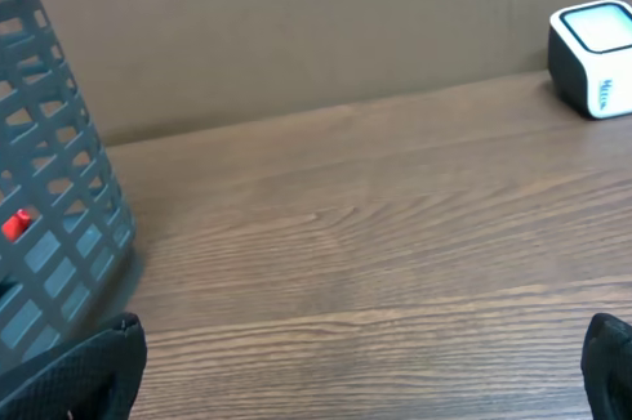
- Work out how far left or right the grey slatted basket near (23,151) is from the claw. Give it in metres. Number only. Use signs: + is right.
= -0.199
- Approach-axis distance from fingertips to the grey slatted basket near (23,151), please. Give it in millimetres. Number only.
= 162
